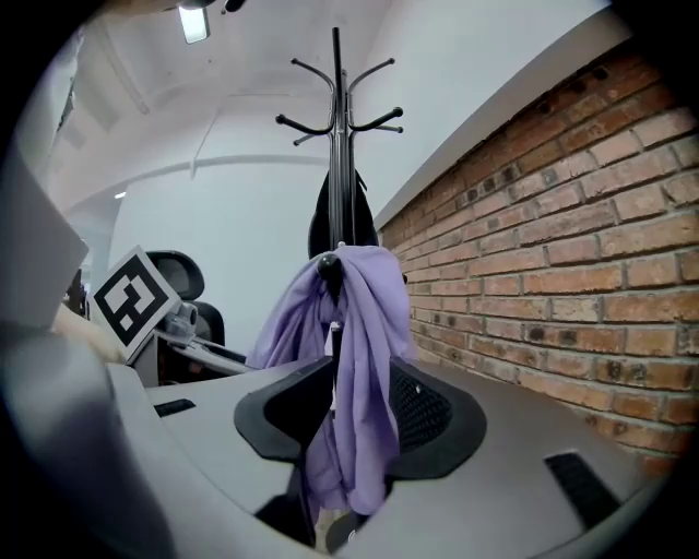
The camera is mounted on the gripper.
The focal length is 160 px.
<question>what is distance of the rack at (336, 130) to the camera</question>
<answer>0.270 m</answer>
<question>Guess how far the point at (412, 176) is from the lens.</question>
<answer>0.508 m</answer>
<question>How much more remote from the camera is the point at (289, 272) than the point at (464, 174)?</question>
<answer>0.675 m</answer>
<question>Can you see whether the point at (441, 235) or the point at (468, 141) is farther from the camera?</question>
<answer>the point at (441, 235)</answer>
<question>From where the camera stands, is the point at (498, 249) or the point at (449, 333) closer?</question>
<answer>the point at (498, 249)</answer>
